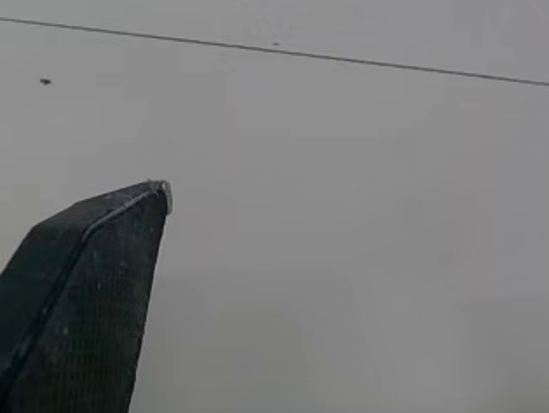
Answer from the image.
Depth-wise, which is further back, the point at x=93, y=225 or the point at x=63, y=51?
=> The point at x=63, y=51.
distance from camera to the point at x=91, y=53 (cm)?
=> 19.4 centimetres.
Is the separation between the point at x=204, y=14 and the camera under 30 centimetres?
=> Yes.
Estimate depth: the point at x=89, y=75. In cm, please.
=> 18.8 centimetres.
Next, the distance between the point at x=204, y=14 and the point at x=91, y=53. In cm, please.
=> 4.1 centimetres.
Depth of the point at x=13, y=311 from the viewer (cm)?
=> 6.8 centimetres.
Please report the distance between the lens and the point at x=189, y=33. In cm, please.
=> 20.7 centimetres.
